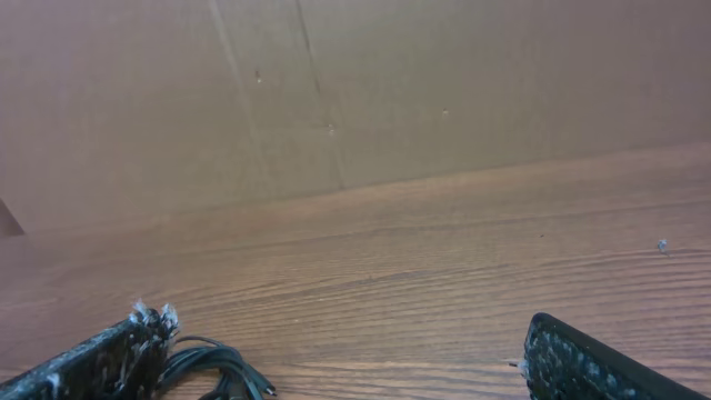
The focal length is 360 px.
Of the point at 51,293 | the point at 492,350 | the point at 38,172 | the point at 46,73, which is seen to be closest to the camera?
the point at 492,350

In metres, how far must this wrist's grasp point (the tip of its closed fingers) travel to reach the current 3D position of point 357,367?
0.240

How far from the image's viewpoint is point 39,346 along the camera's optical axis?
1.454ft

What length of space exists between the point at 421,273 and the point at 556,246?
0.147 metres

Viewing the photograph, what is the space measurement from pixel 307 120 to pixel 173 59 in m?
0.252

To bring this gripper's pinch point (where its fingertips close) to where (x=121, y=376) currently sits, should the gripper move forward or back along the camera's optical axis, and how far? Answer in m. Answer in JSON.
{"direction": "back", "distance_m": 0.021}

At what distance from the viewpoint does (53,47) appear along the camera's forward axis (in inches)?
25.26

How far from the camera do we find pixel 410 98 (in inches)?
22.67

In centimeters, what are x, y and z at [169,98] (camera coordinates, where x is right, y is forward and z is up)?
(-33.1, 64.8, 18.1)

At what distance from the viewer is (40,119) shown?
71.6 centimetres

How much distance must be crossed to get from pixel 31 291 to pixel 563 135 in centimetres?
89.2

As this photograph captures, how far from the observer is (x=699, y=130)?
1.725 ft

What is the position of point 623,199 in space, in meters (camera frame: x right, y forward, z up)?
(0.331, 0.435, -0.001)

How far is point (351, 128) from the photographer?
61.4cm

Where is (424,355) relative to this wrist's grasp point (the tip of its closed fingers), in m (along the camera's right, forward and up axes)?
(0.062, 0.209, -0.098)

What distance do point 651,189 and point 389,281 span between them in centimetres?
34.7

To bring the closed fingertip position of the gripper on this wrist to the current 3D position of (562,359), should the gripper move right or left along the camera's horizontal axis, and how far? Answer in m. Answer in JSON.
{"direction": "right", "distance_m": 0.048}

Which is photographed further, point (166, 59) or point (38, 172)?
point (38, 172)

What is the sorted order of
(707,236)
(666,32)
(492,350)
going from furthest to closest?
(666,32), (707,236), (492,350)

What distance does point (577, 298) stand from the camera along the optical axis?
0.318 meters

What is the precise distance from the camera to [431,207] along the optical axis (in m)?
0.530

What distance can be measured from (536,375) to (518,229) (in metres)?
0.370

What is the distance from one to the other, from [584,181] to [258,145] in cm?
52.5

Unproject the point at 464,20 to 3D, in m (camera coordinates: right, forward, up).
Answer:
(0.162, 0.515, 0.256)

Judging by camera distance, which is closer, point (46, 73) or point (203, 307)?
point (203, 307)

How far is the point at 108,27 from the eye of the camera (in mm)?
609

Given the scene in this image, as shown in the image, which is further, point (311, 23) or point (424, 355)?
point (311, 23)
